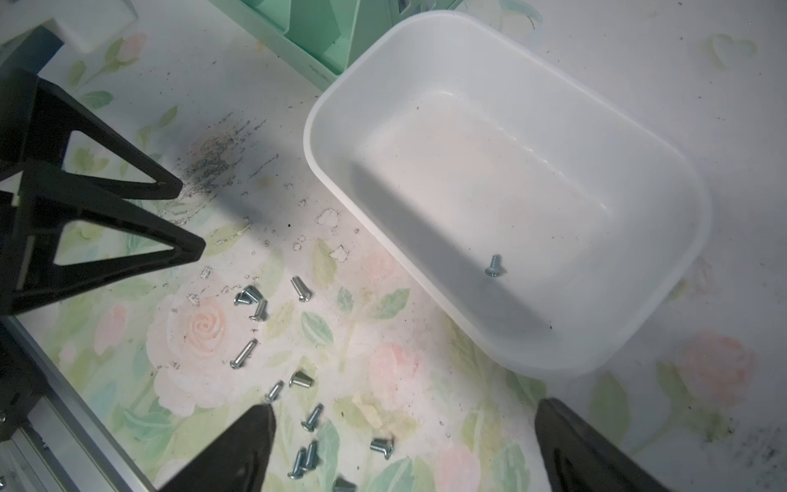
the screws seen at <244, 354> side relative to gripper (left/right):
Left.
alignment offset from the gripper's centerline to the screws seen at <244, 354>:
Left: 13.1 centimetres and down: 9.0 centimetres.
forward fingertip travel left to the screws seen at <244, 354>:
11.3 centimetres.
